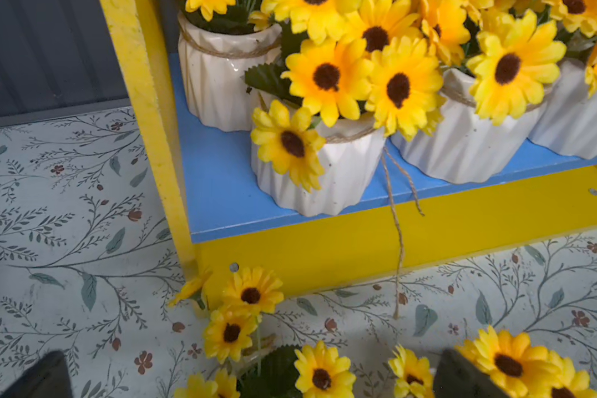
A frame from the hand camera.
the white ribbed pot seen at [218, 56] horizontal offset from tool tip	0.022 m left
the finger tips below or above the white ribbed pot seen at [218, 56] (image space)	below
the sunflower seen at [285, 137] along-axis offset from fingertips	0.071 m
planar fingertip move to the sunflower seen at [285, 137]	0.014 m right, 0.029 m up
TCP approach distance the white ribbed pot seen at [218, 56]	0.200 m
